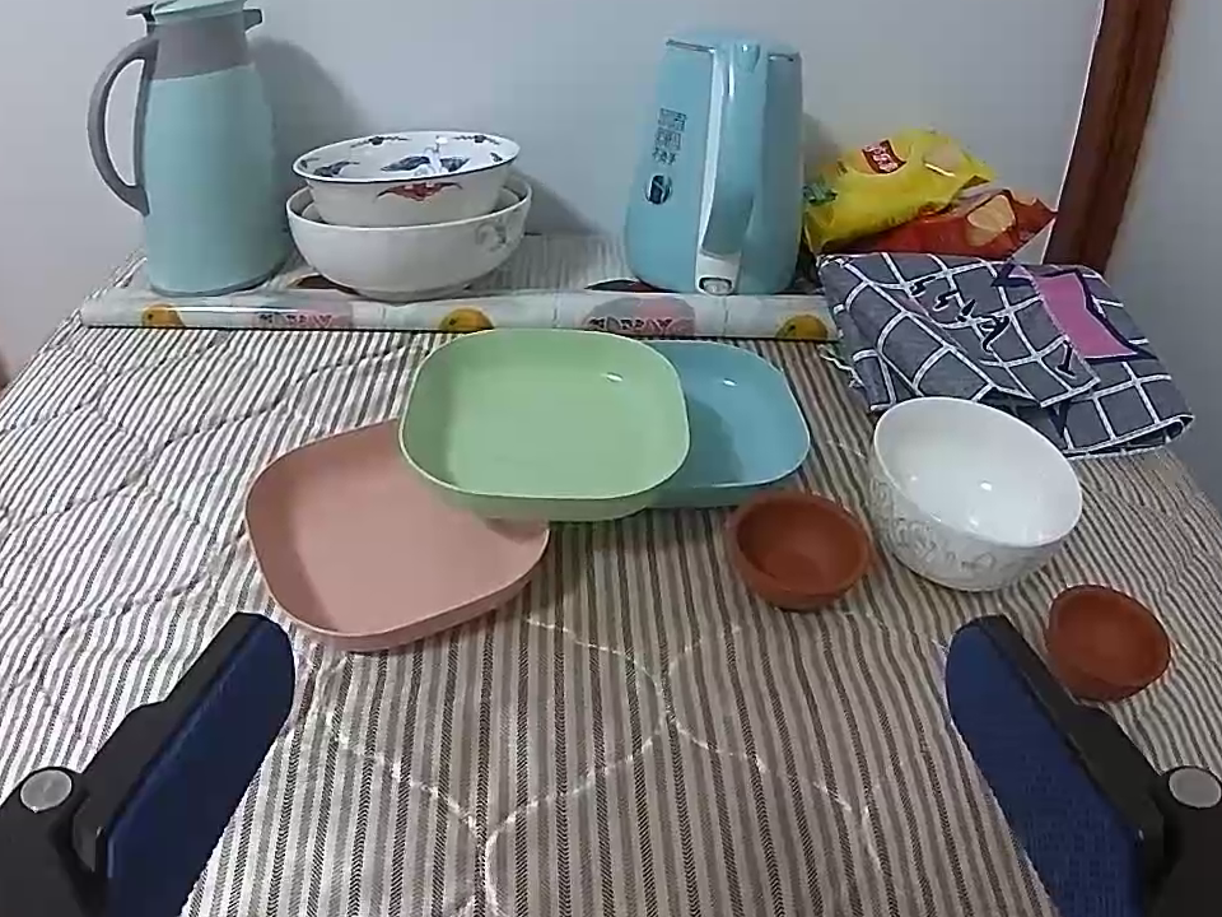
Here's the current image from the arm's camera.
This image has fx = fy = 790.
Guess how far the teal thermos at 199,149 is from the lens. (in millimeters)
About 524 millimeters.
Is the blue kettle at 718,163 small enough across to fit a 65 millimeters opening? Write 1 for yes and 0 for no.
0
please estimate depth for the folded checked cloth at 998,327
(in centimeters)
About 54.1 centimeters.
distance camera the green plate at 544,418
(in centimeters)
About 43.2 centimeters.
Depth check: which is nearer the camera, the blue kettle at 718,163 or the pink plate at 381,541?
The pink plate.
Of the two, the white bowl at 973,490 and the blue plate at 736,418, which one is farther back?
The blue plate.
